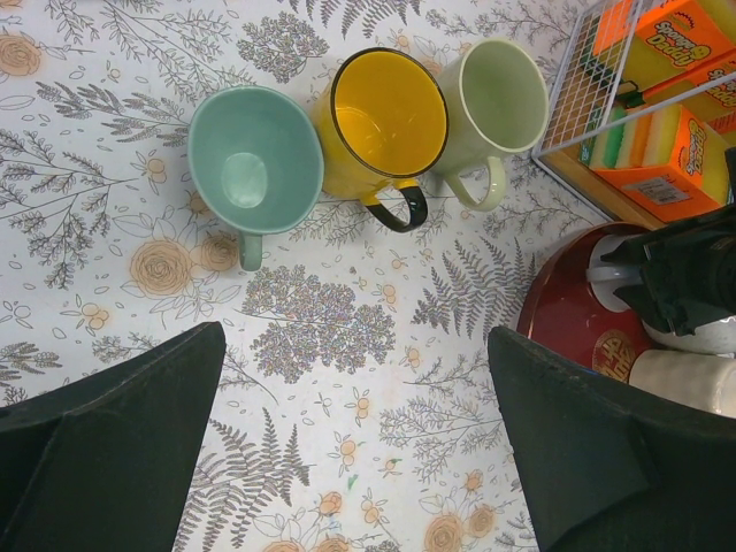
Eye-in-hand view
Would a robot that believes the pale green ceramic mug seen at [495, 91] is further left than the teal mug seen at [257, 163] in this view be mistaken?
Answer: yes
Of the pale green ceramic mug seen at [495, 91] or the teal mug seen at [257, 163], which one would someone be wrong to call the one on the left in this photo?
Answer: the pale green ceramic mug
